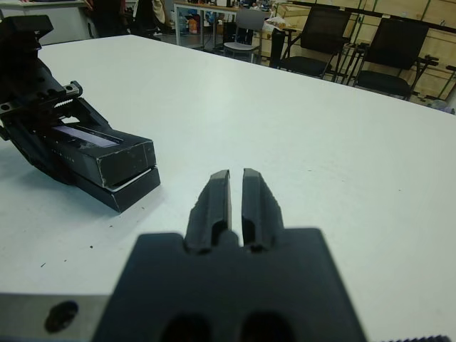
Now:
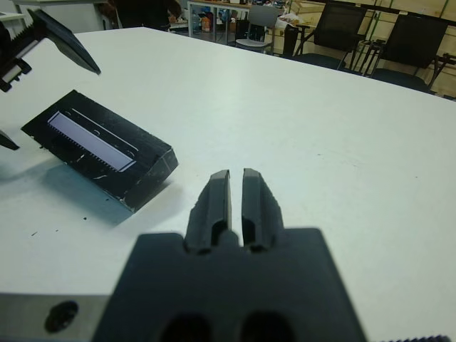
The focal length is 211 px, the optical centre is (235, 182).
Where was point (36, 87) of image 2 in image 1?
hidden
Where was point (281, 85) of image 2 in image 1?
[267, 95]
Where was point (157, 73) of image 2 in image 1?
[143, 85]
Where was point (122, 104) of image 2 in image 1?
[107, 119]
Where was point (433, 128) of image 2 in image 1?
[414, 137]
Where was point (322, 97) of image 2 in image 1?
[307, 108]
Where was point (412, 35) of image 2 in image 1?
[395, 37]
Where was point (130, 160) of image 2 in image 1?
moved
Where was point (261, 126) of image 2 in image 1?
[248, 140]
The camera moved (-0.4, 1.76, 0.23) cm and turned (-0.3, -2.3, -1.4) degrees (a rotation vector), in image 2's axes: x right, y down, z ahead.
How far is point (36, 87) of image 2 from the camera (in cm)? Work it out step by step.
Same point in image 1: hidden, so can't triangulate
Depth: about 32.3 cm
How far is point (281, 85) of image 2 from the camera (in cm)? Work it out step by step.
Same point in image 1: (267, 95)
Lens distortion: small
Corrected for the turn = (267, 95) rotated by (0.3, 2.3, 1.4) degrees = (278, 94)
Parallax in y = 94 - 85 = 9 px, too small to triangulate
Depth: about 41.9 cm
